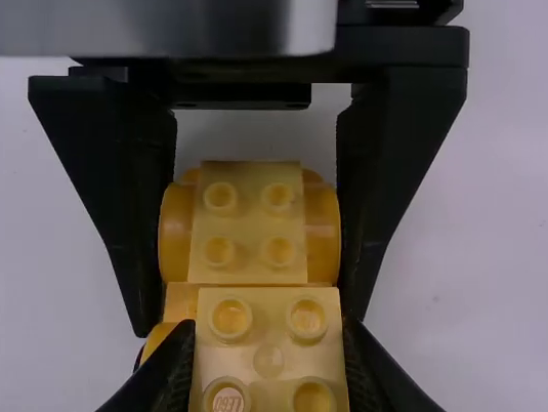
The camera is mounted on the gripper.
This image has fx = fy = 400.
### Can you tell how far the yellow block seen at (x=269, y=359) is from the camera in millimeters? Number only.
85

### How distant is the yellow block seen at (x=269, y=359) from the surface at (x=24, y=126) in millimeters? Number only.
156

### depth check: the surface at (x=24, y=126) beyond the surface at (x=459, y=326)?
Yes

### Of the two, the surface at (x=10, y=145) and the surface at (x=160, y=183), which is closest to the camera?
surface at (x=160, y=183)

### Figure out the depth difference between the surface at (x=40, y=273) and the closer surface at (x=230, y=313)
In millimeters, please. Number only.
55

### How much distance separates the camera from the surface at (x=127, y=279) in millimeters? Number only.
115

